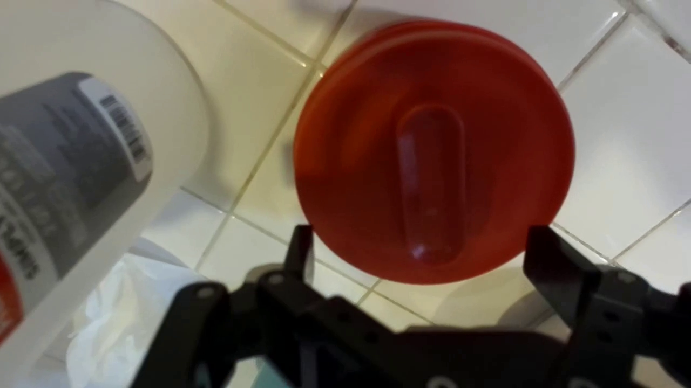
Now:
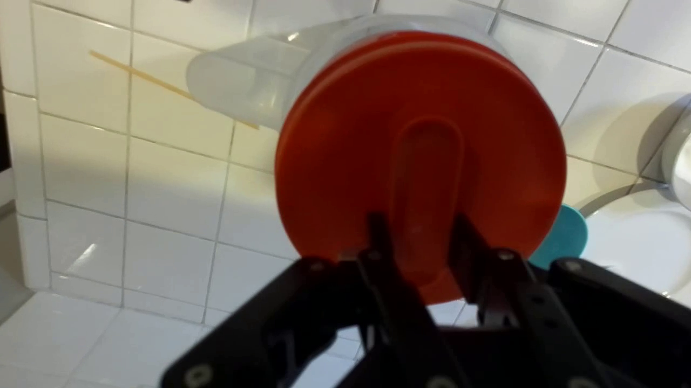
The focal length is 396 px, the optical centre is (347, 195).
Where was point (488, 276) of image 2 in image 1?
on the gripper
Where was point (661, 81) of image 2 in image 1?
hidden
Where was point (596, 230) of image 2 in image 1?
out of view
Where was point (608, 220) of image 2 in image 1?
out of view
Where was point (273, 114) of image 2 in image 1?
out of view
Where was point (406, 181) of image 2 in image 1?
moved
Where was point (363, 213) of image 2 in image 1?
moved
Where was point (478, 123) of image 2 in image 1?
moved
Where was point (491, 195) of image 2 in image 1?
moved
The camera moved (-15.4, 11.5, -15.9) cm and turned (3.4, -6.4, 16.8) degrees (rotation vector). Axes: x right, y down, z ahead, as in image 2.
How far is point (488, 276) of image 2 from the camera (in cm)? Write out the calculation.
Same point in image 1: it moves with the camera, so can't triangulate
Depth by eye ≈ 12.1 cm
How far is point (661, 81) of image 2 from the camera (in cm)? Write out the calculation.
Same point in image 1: hidden, so can't triangulate
Depth by eye ≈ 39.0 cm
